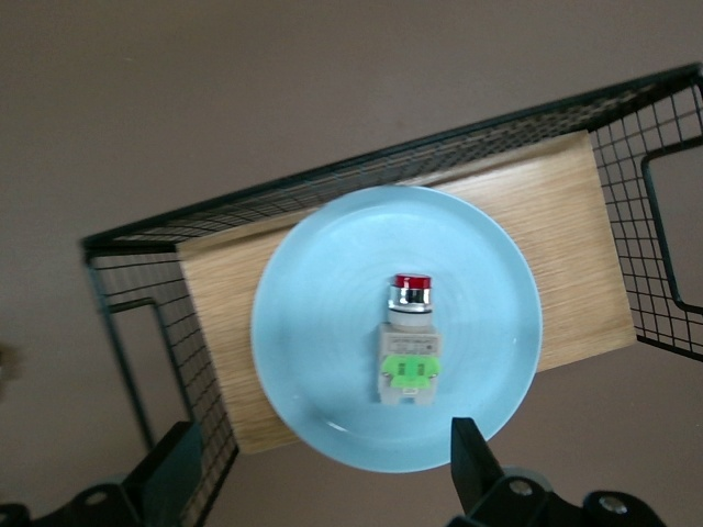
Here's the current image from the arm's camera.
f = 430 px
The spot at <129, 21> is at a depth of 0.424 m.
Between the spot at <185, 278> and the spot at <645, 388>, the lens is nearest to the spot at <185, 278>.
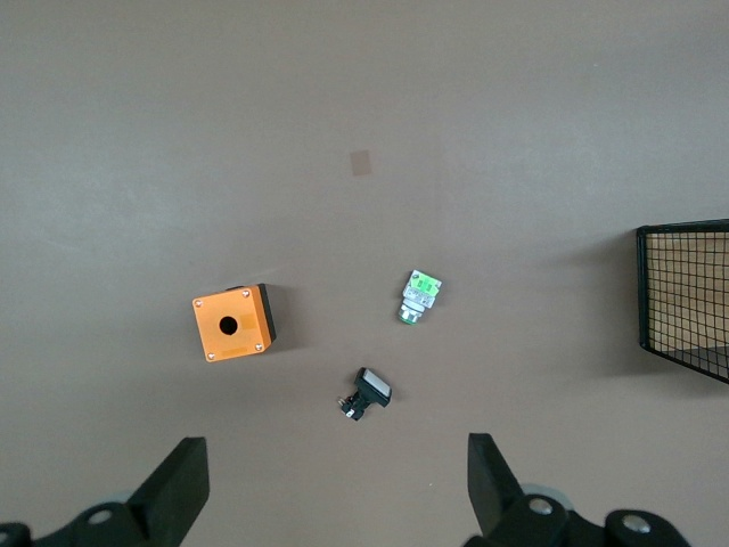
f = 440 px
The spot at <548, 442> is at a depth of 0.580 m.
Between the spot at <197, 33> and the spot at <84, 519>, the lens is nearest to the spot at <84, 519>.
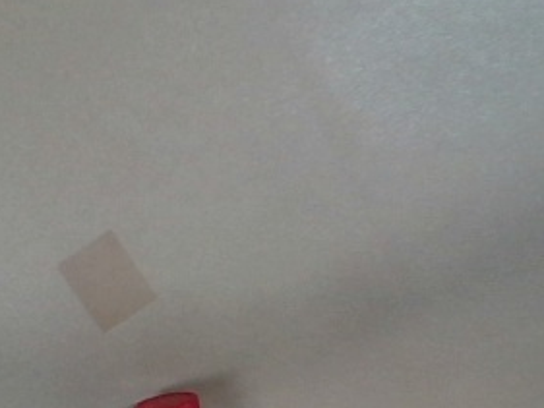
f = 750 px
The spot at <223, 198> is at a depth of 0.267 m.
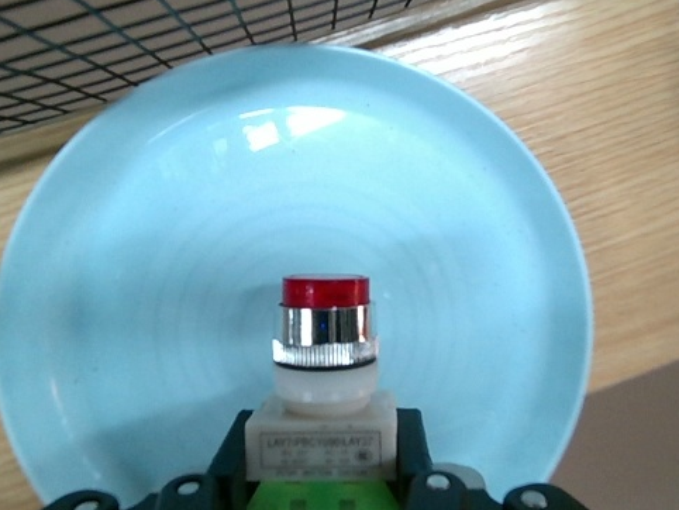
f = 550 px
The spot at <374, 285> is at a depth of 0.188 m.
